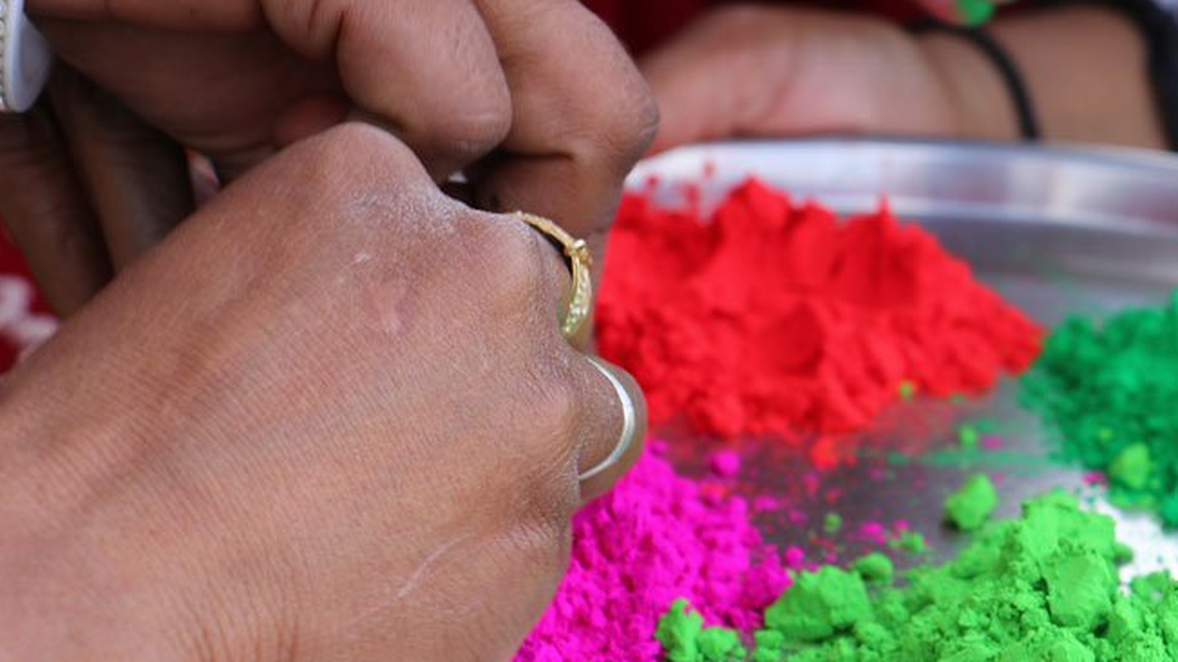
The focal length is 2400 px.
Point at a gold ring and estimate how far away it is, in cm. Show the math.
Pixel: (578, 275)
Edges: (551, 219), (583, 348)
Span in the image = sqrt((583 - 551)^2 + (348 - 219)^2) = 133 px
Real span: about 2.2 cm
Depth = focal length * real span / span in the image = 2400 * 2.2 / 133 = 39.7 cm
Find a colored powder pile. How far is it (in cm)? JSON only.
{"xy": [1093, 661], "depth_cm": 39.8}
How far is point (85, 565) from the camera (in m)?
0.35
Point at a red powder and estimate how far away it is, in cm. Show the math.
Pixel: (797, 313)
Edges: (601, 299), (1039, 337)
Span in the image = sqrt((1039 - 601)^2 + (337 - 299)^2) = 440 px
Real span: about 9.4 cm
Depth = focal length * real span / span in the image = 2400 * 9.4 / 440 = 51.3 cm
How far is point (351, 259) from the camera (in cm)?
37.2
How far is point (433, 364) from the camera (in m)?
0.37
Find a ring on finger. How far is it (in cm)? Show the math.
Pixel: (623, 438)
Edges: (603, 491), (621, 378)
Span in the image = sqrt((621 - 603)^2 + (491 - 378)^2) = 114 px
Real span: about 1.9 cm
Depth = focal length * real span / span in the image = 2400 * 1.9 / 114 = 40.0 cm
